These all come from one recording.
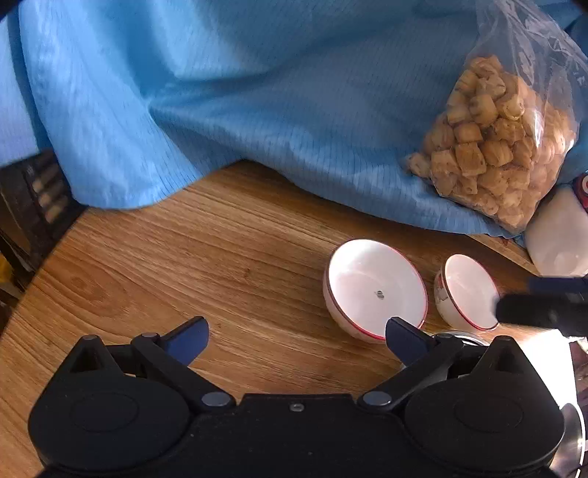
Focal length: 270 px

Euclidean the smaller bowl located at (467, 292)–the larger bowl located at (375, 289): 0.111m.
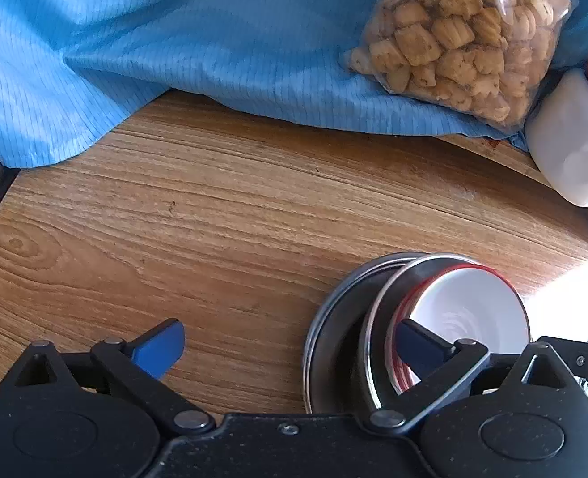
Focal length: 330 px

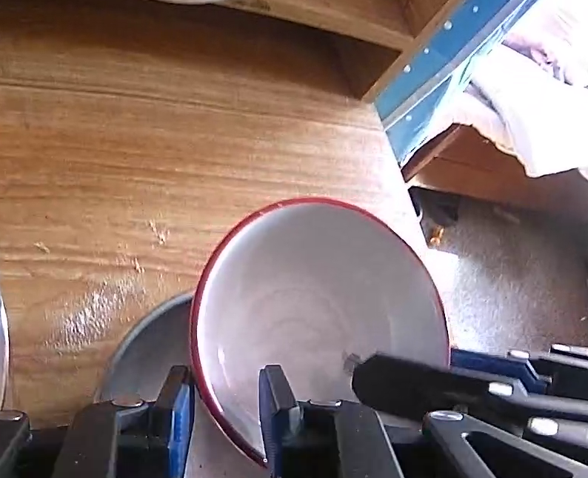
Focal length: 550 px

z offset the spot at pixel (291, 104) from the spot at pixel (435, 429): 0.268m.
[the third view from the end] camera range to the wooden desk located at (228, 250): 0.225m.
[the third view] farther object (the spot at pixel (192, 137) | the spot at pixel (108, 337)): The spot at pixel (192, 137).
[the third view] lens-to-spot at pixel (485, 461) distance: 0.086m.
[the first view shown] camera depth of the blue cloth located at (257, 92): 0.235m.
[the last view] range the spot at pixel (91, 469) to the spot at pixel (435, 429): 0.059m.
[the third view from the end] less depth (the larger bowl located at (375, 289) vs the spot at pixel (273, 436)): The spot at pixel (273, 436).
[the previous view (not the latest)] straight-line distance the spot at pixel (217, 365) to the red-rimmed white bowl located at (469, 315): 0.152m.
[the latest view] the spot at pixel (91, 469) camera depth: 0.073m.
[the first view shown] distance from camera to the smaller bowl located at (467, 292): 0.246m.
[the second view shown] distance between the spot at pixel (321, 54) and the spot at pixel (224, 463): 0.284m.
